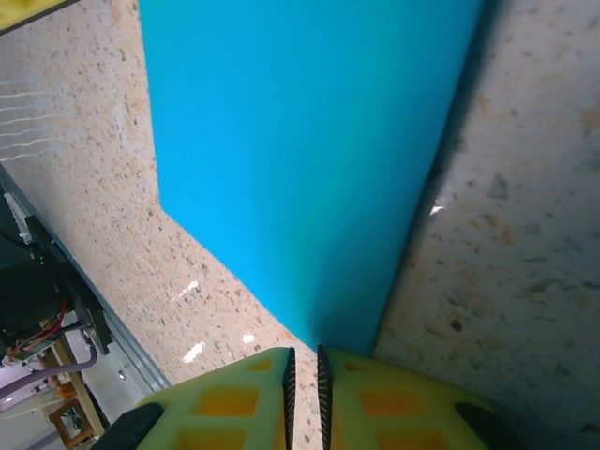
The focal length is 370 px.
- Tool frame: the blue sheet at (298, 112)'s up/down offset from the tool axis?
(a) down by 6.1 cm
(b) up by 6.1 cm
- (b)
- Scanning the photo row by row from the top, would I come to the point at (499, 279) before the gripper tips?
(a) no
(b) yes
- (b)
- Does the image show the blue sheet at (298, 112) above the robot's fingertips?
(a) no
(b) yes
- (b)
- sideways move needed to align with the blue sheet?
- left by 0.2 cm
